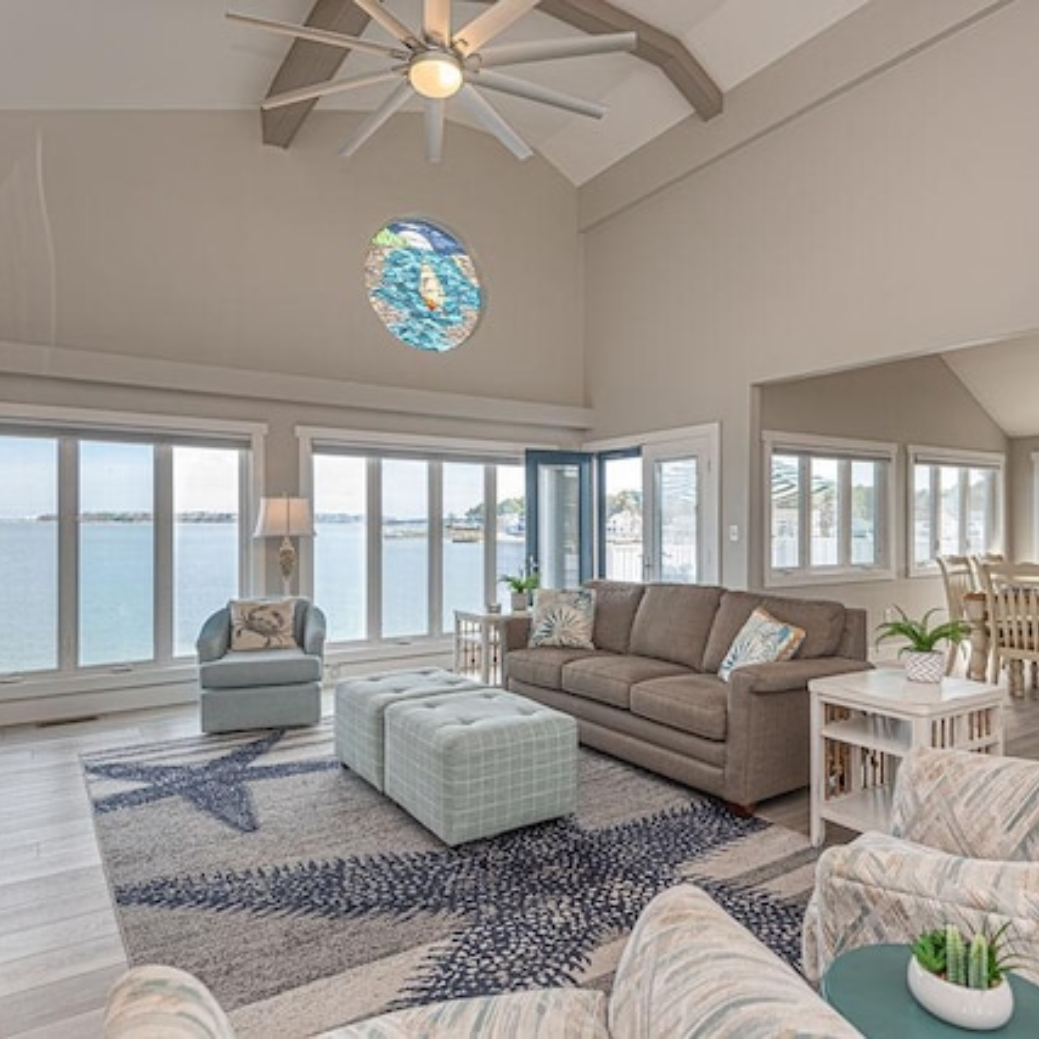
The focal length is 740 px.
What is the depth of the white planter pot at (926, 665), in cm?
295.9
